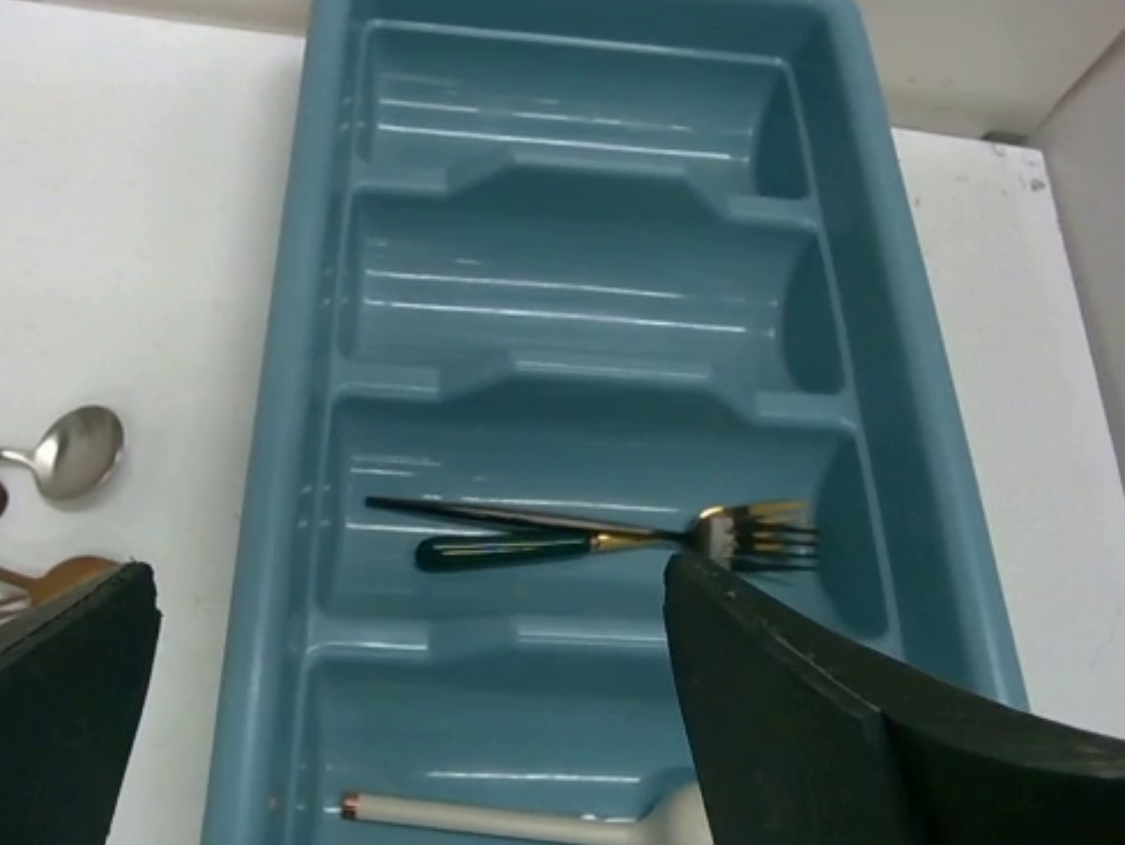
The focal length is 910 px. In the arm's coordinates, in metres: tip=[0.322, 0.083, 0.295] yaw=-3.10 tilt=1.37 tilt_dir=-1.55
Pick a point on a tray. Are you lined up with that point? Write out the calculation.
Tray: pixel (265, 661)
Spot straight below the gripper: (385, 801)
Offset right in the image ≈ -0.045 m
Offset up in the image ≈ 0.037 m
Image right, in the arm's axes = (cos(yaw), sin(yaw)) = (cos(-3.10), sin(-3.10)) = (-0.999, -0.042)
Image up, in the arm's axes = (-sin(yaw), cos(yaw)) = (0.042, -0.999)
Move = offset right × image right + offset up × image up = -0.045 × (-0.999, -0.042) + 0.037 × (0.042, -0.999) = (0.047, -0.035) m
Goal = tip + move = (0.322, 0.083) + (0.047, -0.035) = (0.369, 0.048) m
Length of the move = √(0.047² + (-0.035)²) = 0.059 m
Lined up (within 0.02 m)? 0.059 ≥ 0.02, so no
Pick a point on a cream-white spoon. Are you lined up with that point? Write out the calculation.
Cream-white spoon: pixel (530, 820)
Spot straight below the gripper: (385, 801)
Offset right in the image ≈ 0.061 m
Offset up in the image ≈ -0.008 m
Image right, in the arm's axes = (cos(yaw), sin(yaw)) = (cos(-3.10), sin(-3.10)) = (-0.999, -0.042)
Image up, in the arm's axes = (-sin(yaw), cos(yaw)) = (0.042, -0.999)
Move = offset right × image right + offset up × image up = 0.061 × (-0.999, -0.042) + (-0.008) × (0.042, -0.999) = (-0.061, 0.005) m
Goal = tip + move = (0.322, 0.083) + (-0.061, 0.005) = (0.261, 0.088) m
Length of the move = √((-0.061)² + 0.005²) = 0.061 m
Lined up (within 0.02 m)? 0.061 ≥ 0.02, so no
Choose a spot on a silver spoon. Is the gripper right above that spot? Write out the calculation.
Silver spoon: pixel (70, 450)
Spot straight below the gripper: (385, 801)
Offset right in the image ≈ -0.153 m
Offset up in the image ≈ 0.156 m
Image right, in the arm's axes = (cos(yaw), sin(yaw)) = (cos(-3.10), sin(-3.10)) = (-0.999, -0.042)
Image up, in the arm's axes = (-sin(yaw), cos(yaw)) = (0.042, -0.999)
Move = offset right × image right + offset up × image up = -0.153 × (-0.999, -0.042) + 0.156 × (0.042, -0.999) = (0.159, -0.149) m
Goal = tip + move = (0.322, 0.083) + (0.159, -0.149) = (0.481, -0.066) m
Length of the move = √(0.159² + (-0.149)²) = 0.218 m
Lined up (within 0.02 m)? 0.218 ≥ 0.02, so no
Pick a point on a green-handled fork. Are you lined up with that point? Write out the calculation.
Green-handled fork: pixel (599, 542)
Spot straight below the gripper: (385, 801)
Offset right in the image ≈ 0.100 m
Offset up in the image ≈ 0.116 m
Image right, in the arm's axes = (cos(yaw), sin(yaw)) = (cos(-3.10), sin(-3.10)) = (-0.999, -0.042)
Image up, in the arm's axes = (-sin(yaw), cos(yaw)) = (0.042, -0.999)
Move = offset right × image right + offset up × image up = 0.100 × (-0.999, -0.042) + 0.116 × (0.042, -0.999) = (-0.095, -0.120) m
Goal = tip + move = (0.322, 0.083) + (-0.095, -0.120) = (0.227, -0.037) m
Length of the move = √((-0.095)² + (-0.120)²) = 0.153 m
Lined up (within 0.02 m)? 0.153 ≥ 0.02, so no
